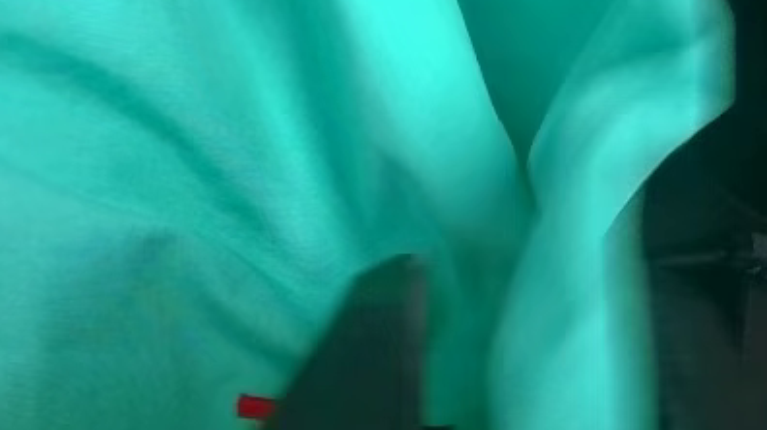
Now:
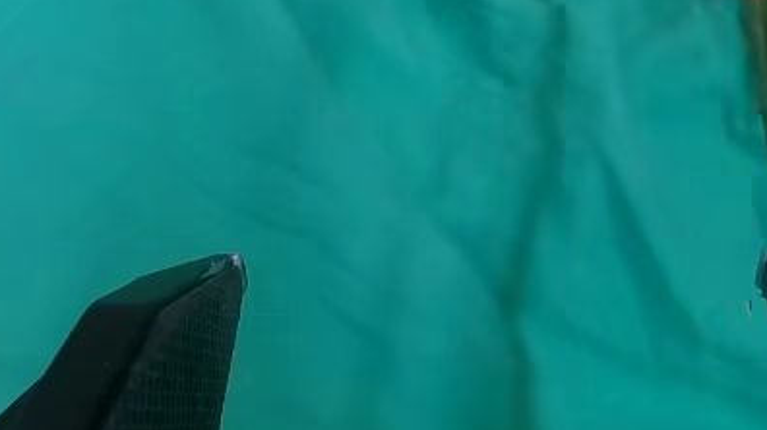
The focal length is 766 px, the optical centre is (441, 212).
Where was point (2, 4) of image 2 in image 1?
out of view
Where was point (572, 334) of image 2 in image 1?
out of view
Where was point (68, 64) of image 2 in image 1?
out of view
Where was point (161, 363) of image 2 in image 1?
on the gripper
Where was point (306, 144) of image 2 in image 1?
out of view
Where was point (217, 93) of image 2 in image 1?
out of view
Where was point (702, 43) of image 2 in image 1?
out of view
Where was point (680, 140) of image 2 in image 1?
out of view
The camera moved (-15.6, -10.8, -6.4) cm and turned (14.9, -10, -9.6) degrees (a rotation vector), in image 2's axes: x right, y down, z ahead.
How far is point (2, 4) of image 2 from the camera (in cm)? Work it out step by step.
In image 1: out of view, so can't triangulate
Depth by eye ≈ 19.3 cm
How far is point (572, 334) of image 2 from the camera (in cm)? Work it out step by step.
In image 1: out of view, so can't triangulate
Depth by eye ≈ 18.9 cm
